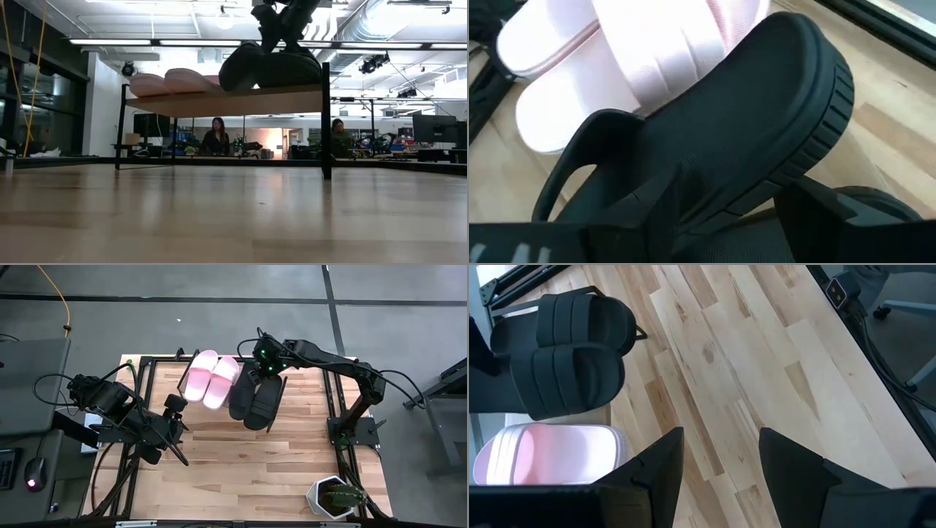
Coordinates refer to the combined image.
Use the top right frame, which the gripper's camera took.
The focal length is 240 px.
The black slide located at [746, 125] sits 2.4 centimeters from the gripper's fingertips.
